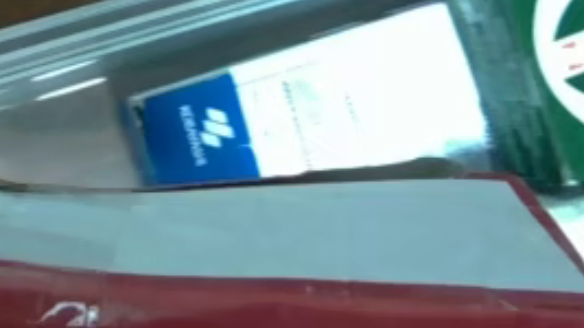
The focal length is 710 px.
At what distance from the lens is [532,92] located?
20.3cm

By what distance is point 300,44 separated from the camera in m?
0.201

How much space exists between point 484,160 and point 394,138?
29 millimetres

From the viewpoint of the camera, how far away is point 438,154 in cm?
21.7

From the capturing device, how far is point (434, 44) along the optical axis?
21.4 cm

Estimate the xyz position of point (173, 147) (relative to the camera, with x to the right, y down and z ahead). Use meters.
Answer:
(-0.032, -0.004, 0.189)

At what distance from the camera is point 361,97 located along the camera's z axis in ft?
0.682

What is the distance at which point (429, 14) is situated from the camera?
0.699 feet

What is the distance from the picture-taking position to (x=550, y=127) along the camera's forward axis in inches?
7.98

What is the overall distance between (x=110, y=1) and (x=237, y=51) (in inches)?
1.72

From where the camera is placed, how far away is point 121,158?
21.9cm

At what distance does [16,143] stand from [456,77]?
0.133 metres

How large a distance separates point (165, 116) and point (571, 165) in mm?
109

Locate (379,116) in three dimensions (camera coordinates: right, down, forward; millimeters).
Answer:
(24, -14, 210)

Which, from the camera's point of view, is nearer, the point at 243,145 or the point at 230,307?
the point at 230,307

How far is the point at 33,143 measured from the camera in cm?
21.0

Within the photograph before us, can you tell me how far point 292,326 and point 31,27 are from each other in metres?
0.177

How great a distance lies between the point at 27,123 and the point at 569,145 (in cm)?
15.4

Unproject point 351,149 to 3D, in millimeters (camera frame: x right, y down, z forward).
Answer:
(16, -4, 208)
